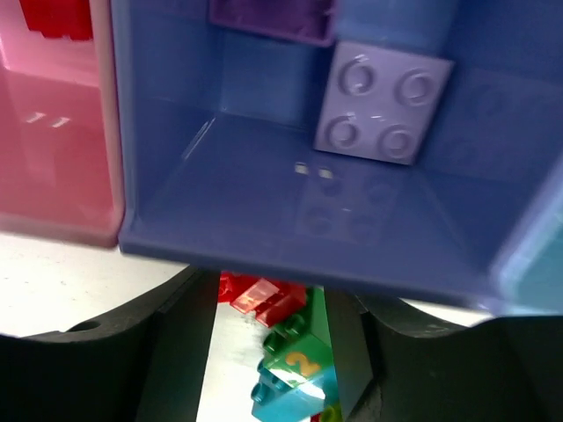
1. What lateral offset do the fingertips have to make up to be aligned with the red brick near (54, 18) in centimetres? Tell me briefly.
Maybe 5.6 cm left.
2. How deep is the purple brick near (273, 18) relative to the fingertips, in the gripper's pointing direction in centimetres? Tell me briefly.
About 1.1 cm, forward only.
3. Determine whether the lilac four-stud brick near (383, 103) is positioned to the right of the gripper in the frame. Yes or no?
yes
4. Say whether the arm needs to shift left or right to align with the pink tray near (53, 132). Tell me briefly.
Left, no doubt.
5. Is the purple-blue tray near (264, 202) at a distance of less than 10 cm from the tips of the gripper fingers? Yes or no?
yes
6. From the jaws, how far left or right is the purple brick near (273, 18) in centimetres? Tell me briefly.
That's 0.3 cm right.
7. If I'm looking through this camera, how far away is the pink tray near (53, 132) in centimetres? Tell me briefly.
Estimated at 8.7 cm.
